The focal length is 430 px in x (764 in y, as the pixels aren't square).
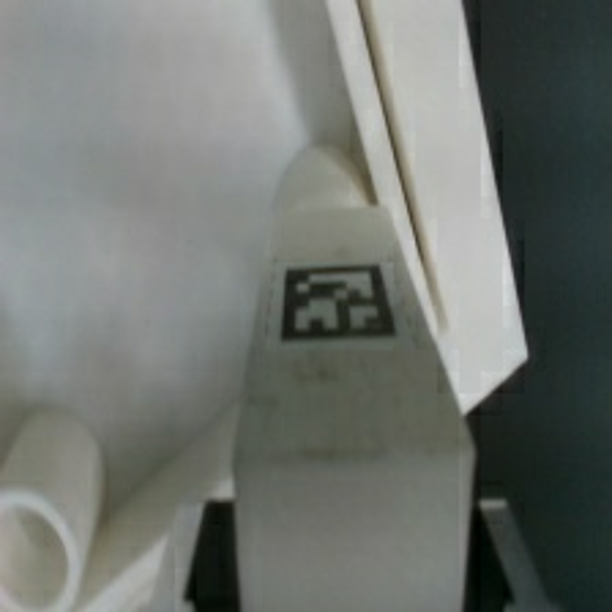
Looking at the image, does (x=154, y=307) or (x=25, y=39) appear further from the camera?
(x=154, y=307)

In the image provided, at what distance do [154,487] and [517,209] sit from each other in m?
0.15

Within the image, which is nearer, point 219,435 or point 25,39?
point 25,39

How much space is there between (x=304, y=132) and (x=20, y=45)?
0.09 m

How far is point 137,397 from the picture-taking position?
16.2 cm

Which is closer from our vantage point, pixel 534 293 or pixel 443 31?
pixel 443 31

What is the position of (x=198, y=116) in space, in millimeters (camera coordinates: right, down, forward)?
(-36, -33, 138)

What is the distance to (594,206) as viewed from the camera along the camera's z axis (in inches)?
6.19

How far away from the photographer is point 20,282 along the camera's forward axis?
0.15 m

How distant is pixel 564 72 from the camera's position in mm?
144

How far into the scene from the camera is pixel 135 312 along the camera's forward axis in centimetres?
15.4

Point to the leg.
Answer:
(337, 383)

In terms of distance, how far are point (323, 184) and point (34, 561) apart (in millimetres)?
132

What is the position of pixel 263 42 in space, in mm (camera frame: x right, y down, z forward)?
(-15, -45, 134)

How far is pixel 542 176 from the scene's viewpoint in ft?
0.50

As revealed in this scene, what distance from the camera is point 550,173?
153 millimetres

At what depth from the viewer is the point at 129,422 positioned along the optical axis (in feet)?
0.54

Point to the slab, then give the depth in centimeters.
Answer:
(137, 219), 14.6 centimeters

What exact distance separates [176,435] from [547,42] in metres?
0.15
